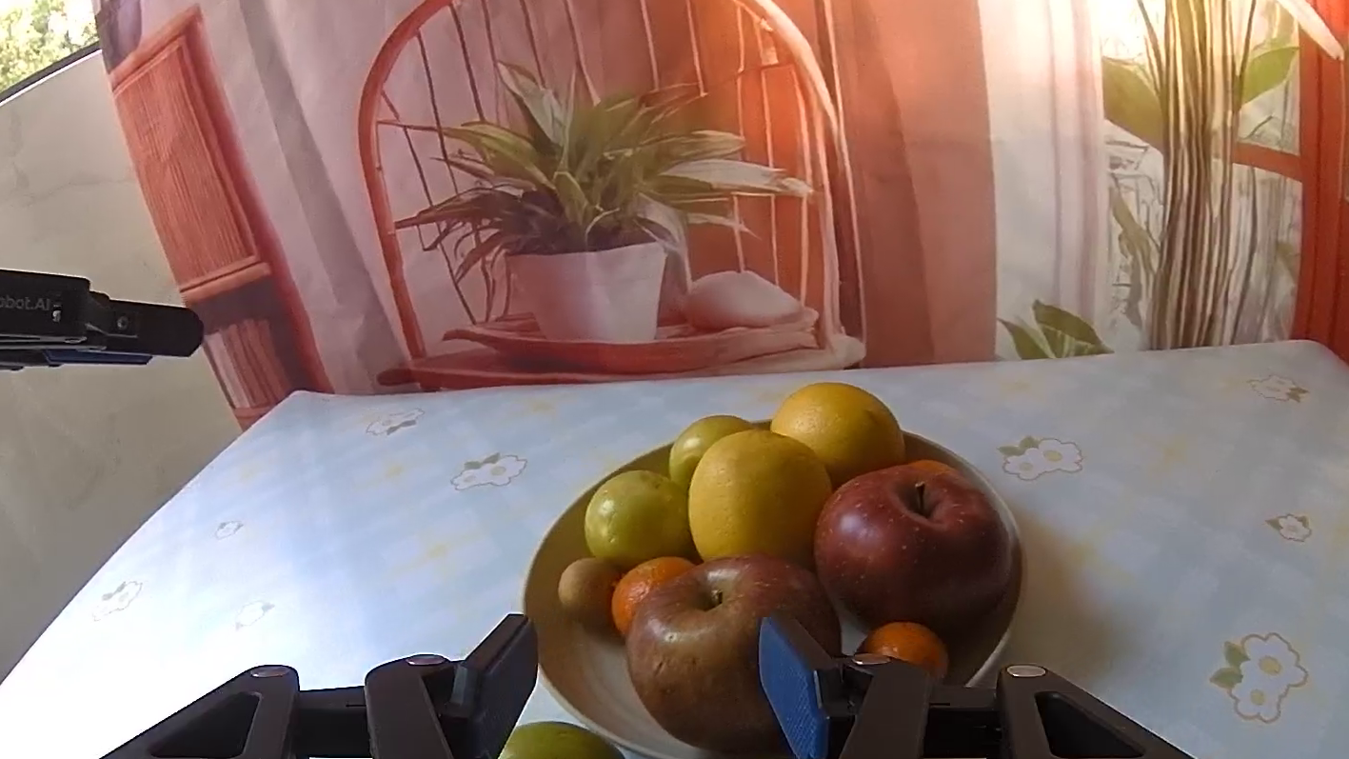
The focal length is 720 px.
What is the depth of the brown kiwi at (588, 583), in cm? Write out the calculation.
Actual size ≈ 2.5 cm
Edge pixels: (579, 621), (595, 558)
Size in the image = sqrt((595 - 579)^2 + (621 - 558)^2) = 65 px
Depth = focal length * actual size / size in the image = 720 * 2.5 / 65 = 27.7 cm
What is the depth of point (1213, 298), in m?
0.424
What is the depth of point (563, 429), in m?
0.442
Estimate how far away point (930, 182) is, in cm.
45.7
